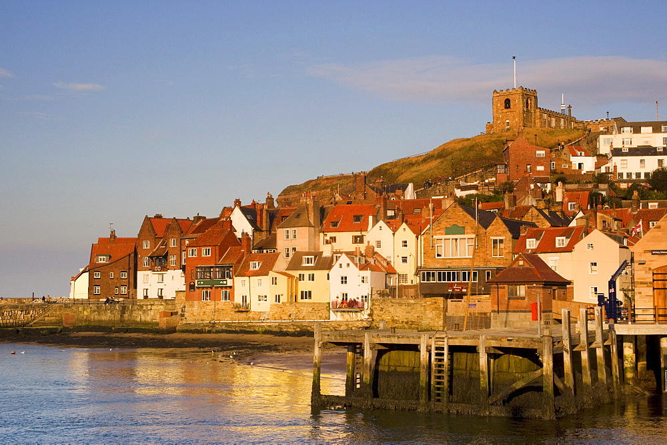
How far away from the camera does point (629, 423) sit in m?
34.7

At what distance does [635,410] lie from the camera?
1457 inches

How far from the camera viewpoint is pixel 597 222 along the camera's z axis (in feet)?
231

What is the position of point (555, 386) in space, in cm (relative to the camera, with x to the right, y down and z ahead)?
(911, 670, 3509)

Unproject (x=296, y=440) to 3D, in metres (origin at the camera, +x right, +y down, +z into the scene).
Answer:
(-1.45, 8.57, 33.62)

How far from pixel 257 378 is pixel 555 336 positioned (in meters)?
21.5

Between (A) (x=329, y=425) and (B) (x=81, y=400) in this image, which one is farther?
(B) (x=81, y=400)

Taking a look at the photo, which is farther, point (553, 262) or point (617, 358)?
point (553, 262)

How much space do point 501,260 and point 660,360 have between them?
3217 cm

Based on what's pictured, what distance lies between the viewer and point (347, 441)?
108ft

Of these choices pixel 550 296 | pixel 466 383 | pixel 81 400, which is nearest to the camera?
pixel 466 383

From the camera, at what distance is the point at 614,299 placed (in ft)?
139

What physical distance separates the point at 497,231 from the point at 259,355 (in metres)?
23.8

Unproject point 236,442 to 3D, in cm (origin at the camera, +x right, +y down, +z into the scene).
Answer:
(-385, 874, 3397)

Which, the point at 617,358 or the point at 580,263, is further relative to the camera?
the point at 580,263

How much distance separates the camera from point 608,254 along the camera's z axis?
206 ft

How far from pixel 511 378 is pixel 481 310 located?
28.4 metres

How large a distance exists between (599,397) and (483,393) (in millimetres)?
6429

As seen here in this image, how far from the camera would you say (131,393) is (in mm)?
47219

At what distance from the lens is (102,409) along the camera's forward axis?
42.6 m

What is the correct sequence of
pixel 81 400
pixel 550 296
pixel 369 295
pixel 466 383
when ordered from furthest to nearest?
1. pixel 369 295
2. pixel 550 296
3. pixel 81 400
4. pixel 466 383

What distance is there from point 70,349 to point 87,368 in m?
16.4

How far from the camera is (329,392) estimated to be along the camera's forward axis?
138ft
